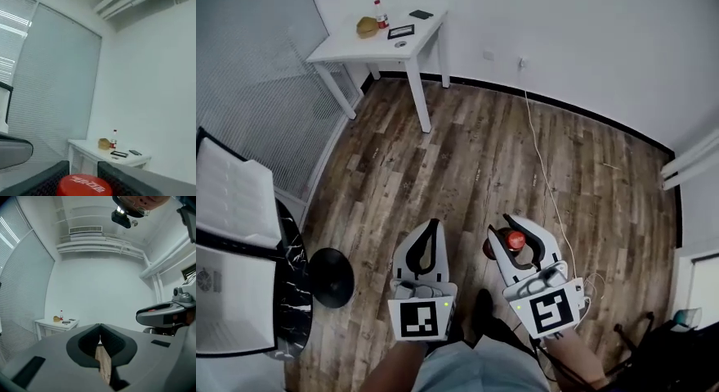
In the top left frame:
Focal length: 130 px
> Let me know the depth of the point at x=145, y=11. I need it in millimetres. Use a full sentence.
The camera is separated from the point at x=145, y=11 by 1730mm.
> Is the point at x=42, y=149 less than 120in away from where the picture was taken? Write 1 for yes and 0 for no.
1
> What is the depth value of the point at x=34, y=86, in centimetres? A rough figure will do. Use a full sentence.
The distance from the camera to the point at x=34, y=86 is 130cm.
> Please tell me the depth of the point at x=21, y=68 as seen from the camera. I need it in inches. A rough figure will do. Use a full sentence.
The camera sees the point at x=21, y=68 at a depth of 47in.
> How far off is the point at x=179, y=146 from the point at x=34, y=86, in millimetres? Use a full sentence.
The 3D distance between the point at x=34, y=86 and the point at x=179, y=146 comes to 1621mm.
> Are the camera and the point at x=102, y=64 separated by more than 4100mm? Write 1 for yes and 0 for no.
0
